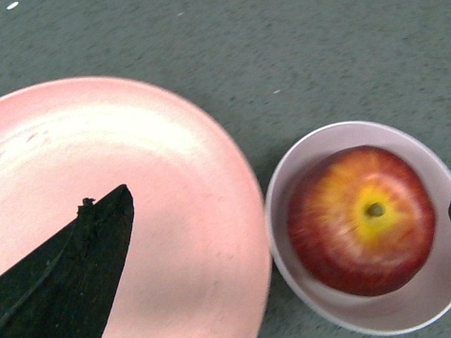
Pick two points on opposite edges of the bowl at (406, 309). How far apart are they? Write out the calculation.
Real size ≈ 12.1 cm
Edge pixels: (352, 121), (375, 334)
Size in the image = sqrt((375 - 352)^2 + (334 - 121)^2) = 214 px
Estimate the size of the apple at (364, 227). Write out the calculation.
Real size ≈ 7.5 cm
Edge pixels: (329, 157), (395, 290)
Size in the image = sqrt((395 - 329)^2 + (290 - 157)^2) = 148 px
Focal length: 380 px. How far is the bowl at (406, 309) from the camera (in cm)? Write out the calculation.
Depth = focal length * real size / size in the image = 380 * 12.1 / 214 = 21.5 cm
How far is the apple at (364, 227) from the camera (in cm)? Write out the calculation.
Depth = focal length * real size / size in the image = 380 * 7.5 / 148 = 19.3 cm
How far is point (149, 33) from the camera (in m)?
0.319
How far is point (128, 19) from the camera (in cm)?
32.4
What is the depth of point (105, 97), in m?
0.259
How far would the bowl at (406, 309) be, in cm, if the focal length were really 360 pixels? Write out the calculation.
Depth = focal length * real size / size in the image = 360 * 12.1 / 214 = 20.4 cm
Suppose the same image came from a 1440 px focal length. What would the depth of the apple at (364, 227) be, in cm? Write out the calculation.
Depth = focal length * real size / size in the image = 1440 * 7.5 / 148 = 73.0 cm
